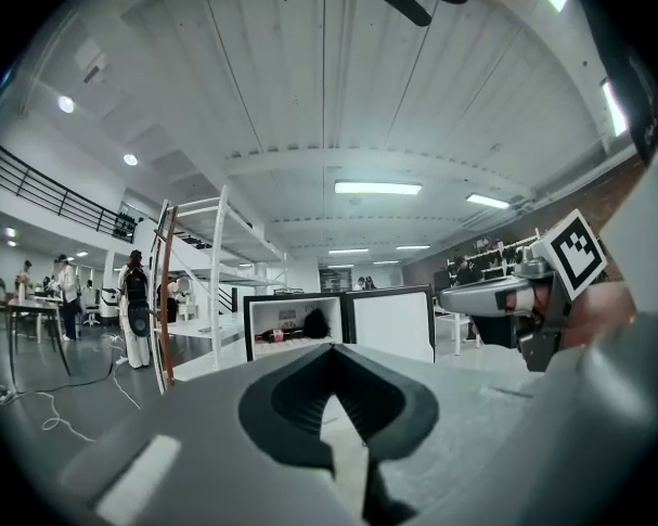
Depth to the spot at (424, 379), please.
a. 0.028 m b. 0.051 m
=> b
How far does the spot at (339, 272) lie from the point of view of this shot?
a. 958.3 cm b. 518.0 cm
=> b
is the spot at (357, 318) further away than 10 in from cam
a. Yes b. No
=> a
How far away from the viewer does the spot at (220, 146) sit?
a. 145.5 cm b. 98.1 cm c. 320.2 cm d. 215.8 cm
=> a
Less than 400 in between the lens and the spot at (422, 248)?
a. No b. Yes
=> b
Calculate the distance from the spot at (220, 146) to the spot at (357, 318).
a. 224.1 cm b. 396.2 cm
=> a
